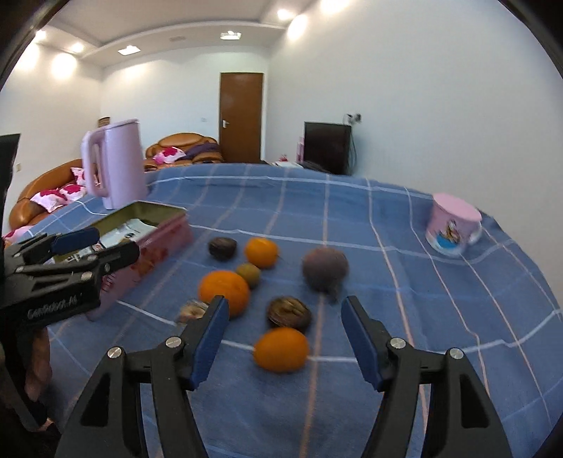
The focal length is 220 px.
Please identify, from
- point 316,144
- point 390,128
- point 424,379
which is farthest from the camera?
point 316,144

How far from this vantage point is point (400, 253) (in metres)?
0.29

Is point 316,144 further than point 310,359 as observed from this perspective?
Yes

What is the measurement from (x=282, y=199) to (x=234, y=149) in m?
4.16

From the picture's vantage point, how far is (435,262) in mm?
277

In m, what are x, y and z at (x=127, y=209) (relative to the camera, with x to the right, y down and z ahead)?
(-0.280, -0.060, 0.311)

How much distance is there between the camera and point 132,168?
41.1 centimetres

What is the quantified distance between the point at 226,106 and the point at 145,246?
435.3 centimetres

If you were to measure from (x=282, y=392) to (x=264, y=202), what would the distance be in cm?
35.1

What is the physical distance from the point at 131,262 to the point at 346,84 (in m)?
2.04

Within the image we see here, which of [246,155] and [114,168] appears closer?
[114,168]

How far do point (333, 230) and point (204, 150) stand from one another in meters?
3.52

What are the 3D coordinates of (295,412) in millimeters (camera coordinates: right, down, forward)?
(8, 116, 114)

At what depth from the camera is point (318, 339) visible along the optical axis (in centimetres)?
17.2

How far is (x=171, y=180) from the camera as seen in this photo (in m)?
0.49

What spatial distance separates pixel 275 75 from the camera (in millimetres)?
3009

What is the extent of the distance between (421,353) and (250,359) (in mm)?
129

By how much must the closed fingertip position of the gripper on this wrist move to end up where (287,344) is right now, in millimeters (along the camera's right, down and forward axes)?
(2, 34, 9)

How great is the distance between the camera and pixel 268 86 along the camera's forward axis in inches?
135.45

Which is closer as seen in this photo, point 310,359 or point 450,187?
point 310,359

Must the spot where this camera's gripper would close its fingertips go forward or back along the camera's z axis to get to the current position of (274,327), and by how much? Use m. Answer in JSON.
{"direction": "forward", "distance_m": 0.045}

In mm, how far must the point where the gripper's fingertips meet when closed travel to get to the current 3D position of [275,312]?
53

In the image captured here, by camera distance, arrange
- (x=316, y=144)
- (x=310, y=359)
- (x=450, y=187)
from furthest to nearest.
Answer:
(x=316, y=144), (x=450, y=187), (x=310, y=359)

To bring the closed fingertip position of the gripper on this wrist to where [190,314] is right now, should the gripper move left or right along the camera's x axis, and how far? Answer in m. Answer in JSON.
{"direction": "left", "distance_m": 0.075}

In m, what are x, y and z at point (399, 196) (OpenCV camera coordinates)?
(0.237, -0.096, 0.393)

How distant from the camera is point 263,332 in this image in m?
0.18

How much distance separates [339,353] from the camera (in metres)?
0.16
